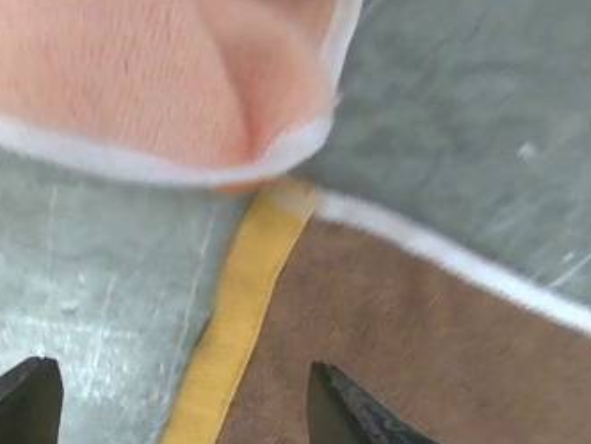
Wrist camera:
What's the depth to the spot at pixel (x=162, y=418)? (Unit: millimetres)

~224 millimetres.

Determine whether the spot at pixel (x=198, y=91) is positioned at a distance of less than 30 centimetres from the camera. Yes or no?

Yes.

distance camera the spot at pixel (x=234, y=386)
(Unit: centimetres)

~22.2 centimetres.

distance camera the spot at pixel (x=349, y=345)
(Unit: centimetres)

~22.2 centimetres.

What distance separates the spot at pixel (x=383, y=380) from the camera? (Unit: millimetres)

~226 millimetres.

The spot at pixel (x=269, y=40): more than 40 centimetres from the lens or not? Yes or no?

No.

